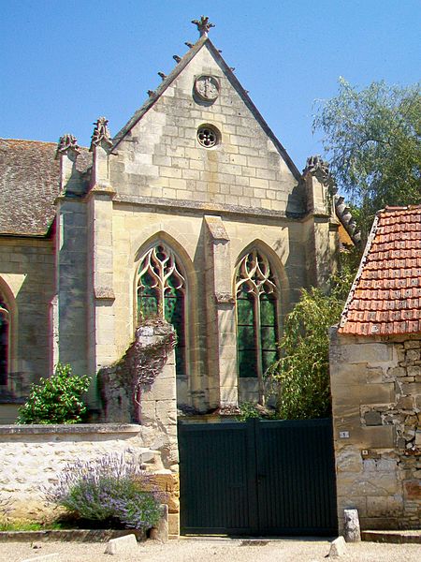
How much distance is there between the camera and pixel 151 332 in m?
13.0

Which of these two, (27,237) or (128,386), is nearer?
(128,386)

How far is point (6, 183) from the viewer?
2272cm

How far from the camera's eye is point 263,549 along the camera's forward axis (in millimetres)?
10984

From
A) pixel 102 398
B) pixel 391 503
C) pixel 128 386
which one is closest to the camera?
pixel 391 503

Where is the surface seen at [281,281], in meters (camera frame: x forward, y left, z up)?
(20.95, -1.86, -0.01)

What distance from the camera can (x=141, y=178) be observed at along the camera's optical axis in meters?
19.8

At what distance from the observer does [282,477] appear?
1287 centimetres

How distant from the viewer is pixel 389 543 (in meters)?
10.9

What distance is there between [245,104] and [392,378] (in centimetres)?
1168

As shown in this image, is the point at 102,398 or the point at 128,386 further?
the point at 102,398

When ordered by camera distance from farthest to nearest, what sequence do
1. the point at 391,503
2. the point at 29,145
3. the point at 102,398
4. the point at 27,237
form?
the point at 29,145
the point at 27,237
the point at 102,398
the point at 391,503

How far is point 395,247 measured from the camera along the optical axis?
13.5 metres

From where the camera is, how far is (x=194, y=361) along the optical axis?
19375 mm

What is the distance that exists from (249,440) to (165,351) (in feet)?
6.67

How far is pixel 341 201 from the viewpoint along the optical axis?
27.3 metres

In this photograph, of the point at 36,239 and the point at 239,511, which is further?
the point at 36,239

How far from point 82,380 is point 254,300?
5.11m

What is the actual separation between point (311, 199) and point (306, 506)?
10277mm

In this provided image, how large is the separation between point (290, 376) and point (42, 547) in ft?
22.8

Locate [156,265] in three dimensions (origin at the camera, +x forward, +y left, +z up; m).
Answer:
(19.77, 1.33, 0.38)

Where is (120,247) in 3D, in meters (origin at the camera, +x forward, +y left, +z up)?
(19.14, 2.17, 0.80)

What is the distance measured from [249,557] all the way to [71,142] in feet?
40.4
